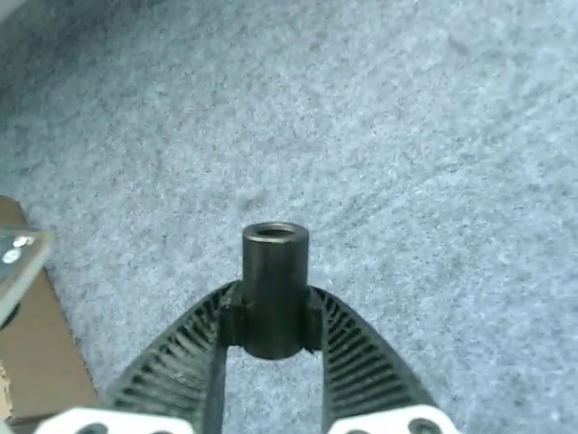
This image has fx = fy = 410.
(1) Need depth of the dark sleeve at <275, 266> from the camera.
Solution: 109 millimeters
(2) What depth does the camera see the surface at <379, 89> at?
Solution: 204 millimeters
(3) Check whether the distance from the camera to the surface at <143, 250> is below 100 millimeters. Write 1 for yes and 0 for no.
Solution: 0
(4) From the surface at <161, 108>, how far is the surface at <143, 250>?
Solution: 87 millimeters
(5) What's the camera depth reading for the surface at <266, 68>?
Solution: 229 millimeters
